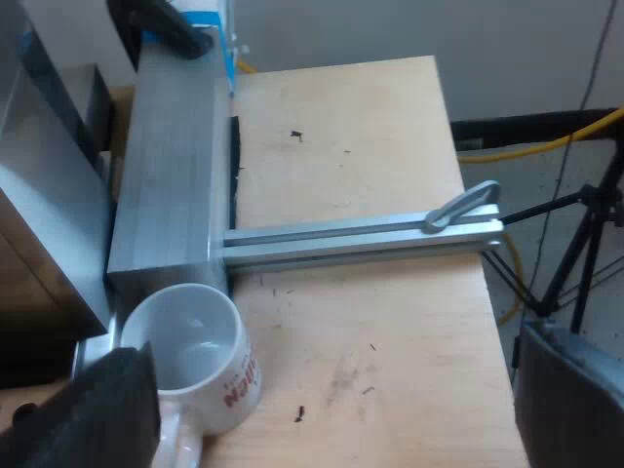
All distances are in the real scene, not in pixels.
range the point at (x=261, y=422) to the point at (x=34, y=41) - 12.5 inches
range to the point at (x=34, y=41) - 16.2 inches
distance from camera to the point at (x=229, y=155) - 23.8 inches
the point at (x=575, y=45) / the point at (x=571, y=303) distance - 22.1 inches
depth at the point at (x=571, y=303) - 51.3 inches
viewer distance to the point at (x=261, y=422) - 18.0 inches
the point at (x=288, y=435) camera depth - 17.7 inches
